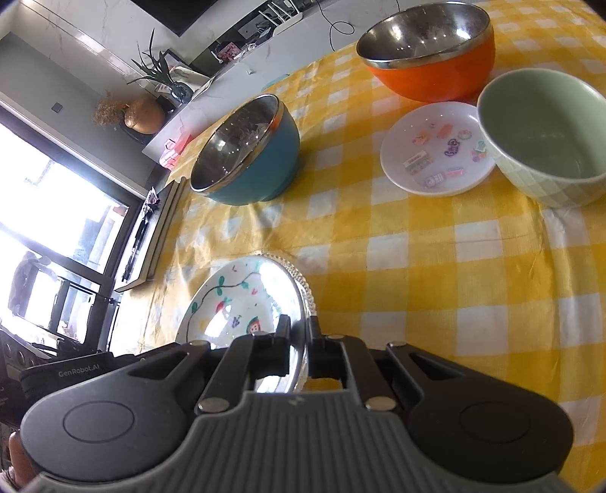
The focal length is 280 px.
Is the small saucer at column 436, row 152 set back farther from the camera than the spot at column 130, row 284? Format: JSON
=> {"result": false}
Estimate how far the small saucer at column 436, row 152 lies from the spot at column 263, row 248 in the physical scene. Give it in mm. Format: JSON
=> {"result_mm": 168}
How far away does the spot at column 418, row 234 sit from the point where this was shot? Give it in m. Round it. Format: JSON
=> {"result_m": 0.17}
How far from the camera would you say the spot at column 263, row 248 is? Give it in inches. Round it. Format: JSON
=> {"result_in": 10}
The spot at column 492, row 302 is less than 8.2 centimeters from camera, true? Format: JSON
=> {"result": false}
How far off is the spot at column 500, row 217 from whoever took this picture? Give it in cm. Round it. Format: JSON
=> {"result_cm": 14}
